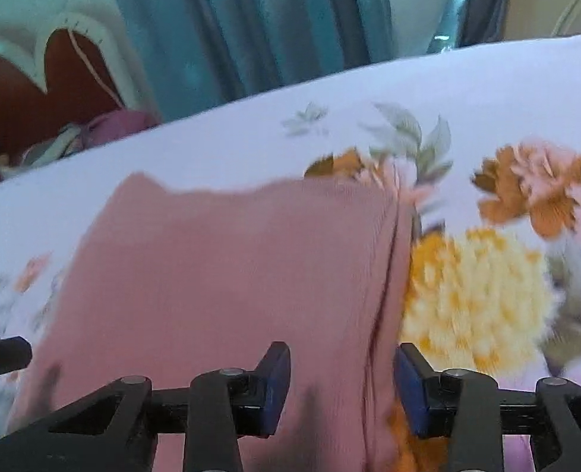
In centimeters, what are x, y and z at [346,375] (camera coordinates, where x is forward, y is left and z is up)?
(19.3, -2.5, -6.4)

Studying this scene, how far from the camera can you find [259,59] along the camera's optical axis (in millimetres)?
1301

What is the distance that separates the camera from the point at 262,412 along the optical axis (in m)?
0.091

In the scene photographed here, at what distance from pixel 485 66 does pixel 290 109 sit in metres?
0.226

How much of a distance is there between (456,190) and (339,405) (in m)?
0.195

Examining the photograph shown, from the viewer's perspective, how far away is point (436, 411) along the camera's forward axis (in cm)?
8.6

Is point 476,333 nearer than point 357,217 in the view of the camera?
Yes

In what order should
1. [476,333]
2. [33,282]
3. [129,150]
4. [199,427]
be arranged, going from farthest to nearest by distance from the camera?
[129,150] → [33,282] → [476,333] → [199,427]

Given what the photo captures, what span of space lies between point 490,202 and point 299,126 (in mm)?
224

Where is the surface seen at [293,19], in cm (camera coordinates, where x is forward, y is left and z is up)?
(119.4, 0.3, 63.7)

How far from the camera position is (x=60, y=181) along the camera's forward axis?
1.928 feet

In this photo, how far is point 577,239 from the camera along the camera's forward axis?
23.7 centimetres

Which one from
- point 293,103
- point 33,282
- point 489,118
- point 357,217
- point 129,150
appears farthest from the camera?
point 129,150

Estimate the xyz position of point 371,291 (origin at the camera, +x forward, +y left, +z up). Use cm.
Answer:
(24.3, -4.5, -3.1)

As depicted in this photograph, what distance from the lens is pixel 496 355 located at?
206 millimetres

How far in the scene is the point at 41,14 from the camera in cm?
132.5

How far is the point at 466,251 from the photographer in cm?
26.5

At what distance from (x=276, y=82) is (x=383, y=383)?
128.6cm

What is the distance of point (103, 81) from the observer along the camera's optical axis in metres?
1.444

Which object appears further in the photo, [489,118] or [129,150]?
[129,150]

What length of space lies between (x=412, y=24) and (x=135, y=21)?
0.865 m

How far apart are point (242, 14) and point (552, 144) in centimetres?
113.6

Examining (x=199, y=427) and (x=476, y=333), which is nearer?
(x=199, y=427)
